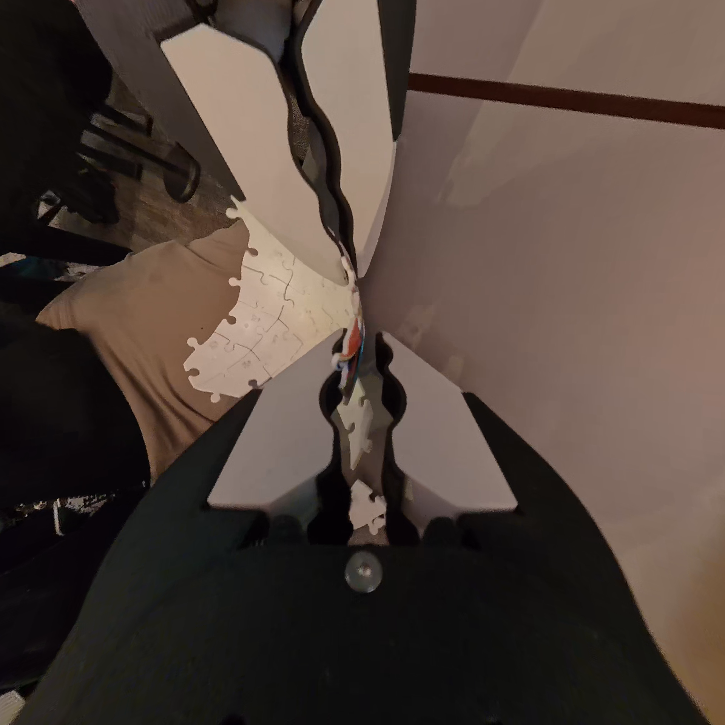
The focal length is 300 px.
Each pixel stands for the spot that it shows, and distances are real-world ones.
How far do you reckon point (671, 397) is from point (561, 421)? Approximately 37 mm
Determine whether point (2, 152) is located at a distance greater than 90 mm from the camera. Yes
how far is it point (448, 348) to point (54, 82) Approximately 289 mm
Are the camera and point (588, 124) separated by more than 240 mm? No
Does point (671, 397) or point (419, 414) sit farther from the camera? Point (671, 397)
Is point (561, 421) in excess of 60 mm from the lens? Yes
